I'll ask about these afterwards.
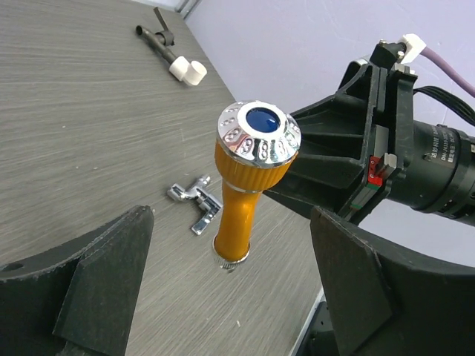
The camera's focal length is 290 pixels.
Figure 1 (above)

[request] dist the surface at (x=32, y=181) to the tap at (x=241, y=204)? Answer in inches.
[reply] 10.4
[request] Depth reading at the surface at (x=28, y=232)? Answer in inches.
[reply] 11.0
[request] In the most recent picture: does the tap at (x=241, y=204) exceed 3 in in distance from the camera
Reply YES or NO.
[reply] YES
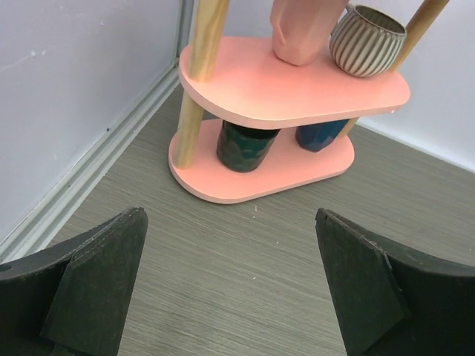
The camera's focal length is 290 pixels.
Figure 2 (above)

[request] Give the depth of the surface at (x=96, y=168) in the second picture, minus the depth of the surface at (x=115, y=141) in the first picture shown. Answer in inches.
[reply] 2.4
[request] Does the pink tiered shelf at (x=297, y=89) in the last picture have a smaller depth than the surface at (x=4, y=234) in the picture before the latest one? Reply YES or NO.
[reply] NO
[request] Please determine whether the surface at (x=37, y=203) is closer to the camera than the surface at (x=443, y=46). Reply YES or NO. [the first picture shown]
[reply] YES
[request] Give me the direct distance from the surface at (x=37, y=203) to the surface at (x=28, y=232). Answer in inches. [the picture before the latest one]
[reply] 1.2
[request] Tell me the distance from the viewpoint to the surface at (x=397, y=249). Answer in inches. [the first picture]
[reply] 3.6
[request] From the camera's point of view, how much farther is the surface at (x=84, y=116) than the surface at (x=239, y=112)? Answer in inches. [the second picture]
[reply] 5.5
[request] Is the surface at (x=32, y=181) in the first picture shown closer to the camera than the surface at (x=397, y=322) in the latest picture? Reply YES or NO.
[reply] NO
